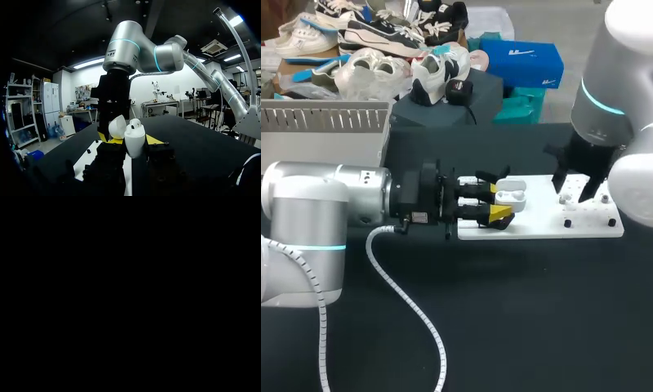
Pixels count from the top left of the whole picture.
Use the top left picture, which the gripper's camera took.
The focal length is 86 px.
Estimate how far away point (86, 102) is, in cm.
298.8
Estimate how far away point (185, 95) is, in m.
3.031
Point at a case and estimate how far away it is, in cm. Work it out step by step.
Pixel: (134, 141)
Edges: (124, 140), (145, 136)
Apparent size = sqrt((145 - 124)**2 + (140 - 136)**2) = 21 px
Real size ~ 2.4 cm
Distance from the camera = focal length * real size / apparent size = 86 * 2.4 / 21 = 9.8 cm
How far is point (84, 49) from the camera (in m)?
2.462
